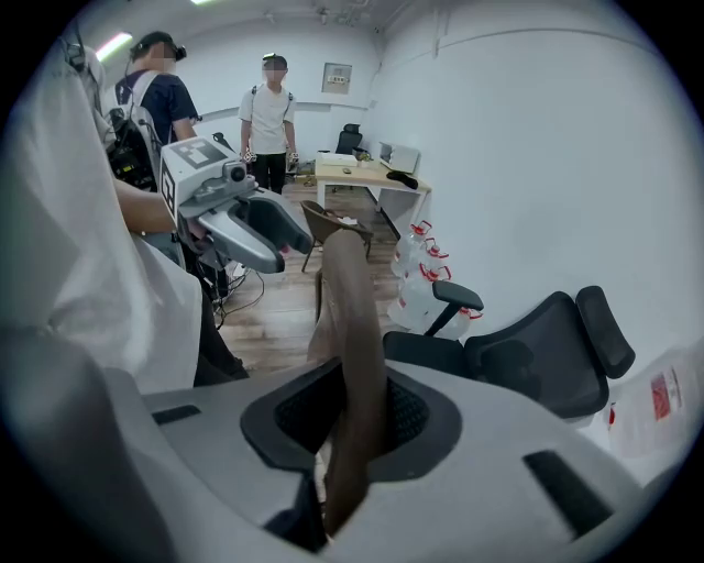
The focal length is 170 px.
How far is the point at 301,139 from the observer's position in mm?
2632

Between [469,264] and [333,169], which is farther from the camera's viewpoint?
[333,169]

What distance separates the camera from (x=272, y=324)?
1114mm

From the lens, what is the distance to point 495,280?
830 mm

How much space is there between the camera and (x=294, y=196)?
2536 millimetres

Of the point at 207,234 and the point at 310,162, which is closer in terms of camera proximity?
the point at 207,234

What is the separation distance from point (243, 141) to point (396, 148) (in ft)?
4.846

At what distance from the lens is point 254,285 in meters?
1.300

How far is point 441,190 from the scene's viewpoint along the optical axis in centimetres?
121.3

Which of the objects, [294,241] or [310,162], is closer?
[294,241]

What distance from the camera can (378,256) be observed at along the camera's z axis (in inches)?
70.76

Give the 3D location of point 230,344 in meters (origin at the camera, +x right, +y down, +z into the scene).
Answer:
(-0.852, 0.467, 0.953)

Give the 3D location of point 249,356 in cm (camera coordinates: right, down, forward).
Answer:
(-69.1, 52.8, 93.7)

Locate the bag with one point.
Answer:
(349, 352)

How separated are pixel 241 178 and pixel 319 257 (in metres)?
1.502

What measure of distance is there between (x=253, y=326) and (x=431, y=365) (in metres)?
1.161

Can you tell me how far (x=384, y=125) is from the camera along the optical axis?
1.969m

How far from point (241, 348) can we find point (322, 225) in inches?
38.99
